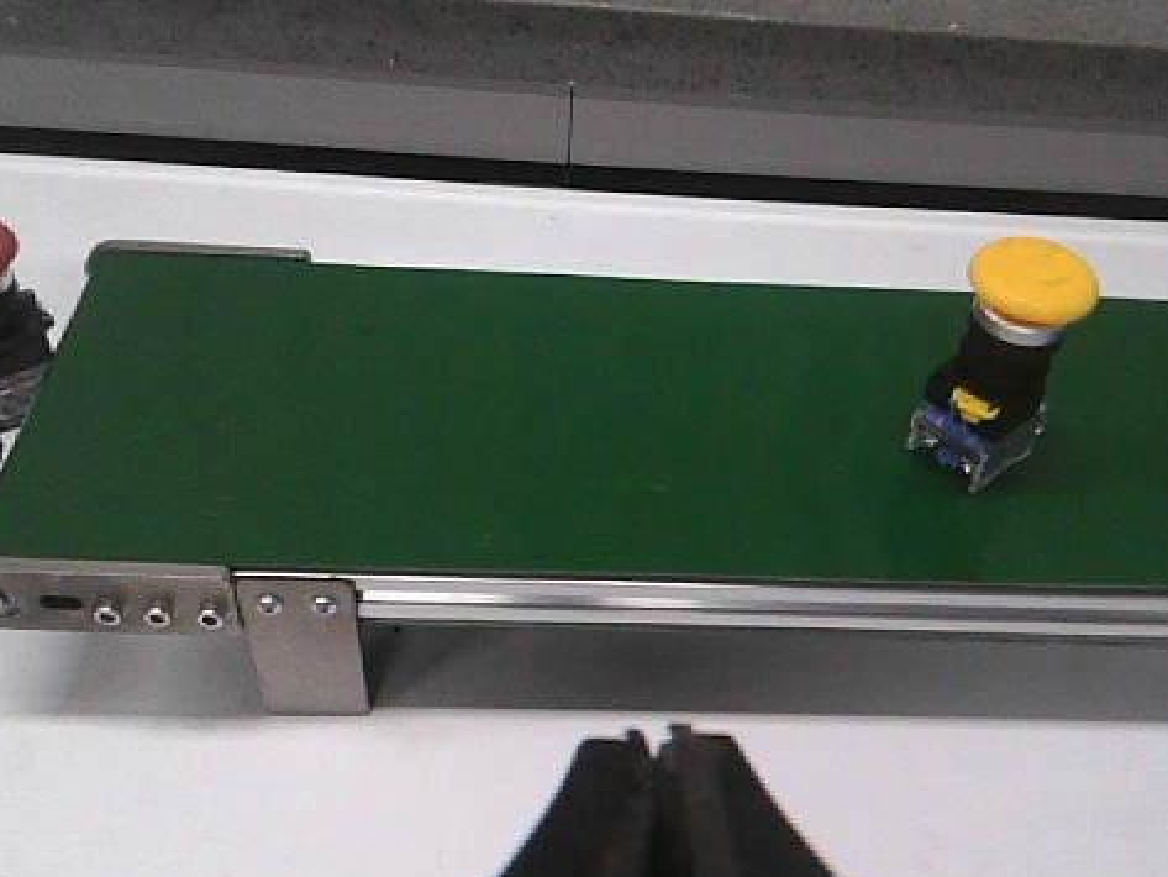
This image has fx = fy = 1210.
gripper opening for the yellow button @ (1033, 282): 3.6 centimetres
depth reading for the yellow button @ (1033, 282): 35.6 centimetres
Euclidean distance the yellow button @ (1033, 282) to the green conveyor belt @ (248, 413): 24.8 centimetres
